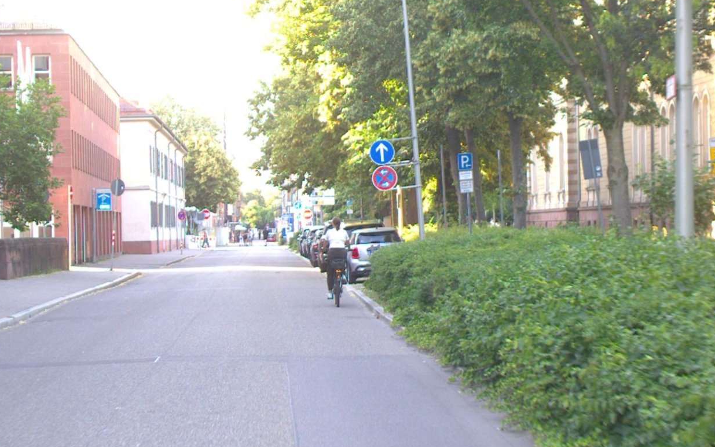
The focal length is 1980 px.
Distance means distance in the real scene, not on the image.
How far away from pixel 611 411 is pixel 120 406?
6.50 metres

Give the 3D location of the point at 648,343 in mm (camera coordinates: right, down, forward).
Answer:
(1724, 707, 11828)

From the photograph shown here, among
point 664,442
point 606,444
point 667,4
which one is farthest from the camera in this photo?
point 667,4

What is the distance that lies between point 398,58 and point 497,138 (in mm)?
4112

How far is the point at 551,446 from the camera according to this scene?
1417 cm

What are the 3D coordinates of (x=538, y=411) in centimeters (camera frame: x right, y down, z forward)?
(131, 136, 1444)

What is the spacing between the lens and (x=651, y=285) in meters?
14.9

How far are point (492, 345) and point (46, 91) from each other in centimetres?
5426

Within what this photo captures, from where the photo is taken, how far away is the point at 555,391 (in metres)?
13.6

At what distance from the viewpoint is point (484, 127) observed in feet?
189

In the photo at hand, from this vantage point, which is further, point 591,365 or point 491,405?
point 491,405

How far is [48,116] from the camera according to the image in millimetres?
60347

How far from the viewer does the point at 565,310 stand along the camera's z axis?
14.0m

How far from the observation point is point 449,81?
5063 centimetres

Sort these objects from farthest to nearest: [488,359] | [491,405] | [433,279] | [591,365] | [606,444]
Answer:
[433,279] → [488,359] → [491,405] → [591,365] → [606,444]

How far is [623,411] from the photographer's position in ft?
37.8

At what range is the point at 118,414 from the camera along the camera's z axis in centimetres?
1635

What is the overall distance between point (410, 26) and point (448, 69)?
4403mm

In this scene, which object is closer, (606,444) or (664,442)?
(664,442)

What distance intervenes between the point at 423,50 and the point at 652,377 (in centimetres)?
4365

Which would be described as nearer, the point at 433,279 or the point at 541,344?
the point at 541,344

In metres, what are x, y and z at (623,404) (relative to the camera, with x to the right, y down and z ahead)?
(1.54, 1.04, 11.54)

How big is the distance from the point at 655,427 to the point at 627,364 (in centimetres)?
67
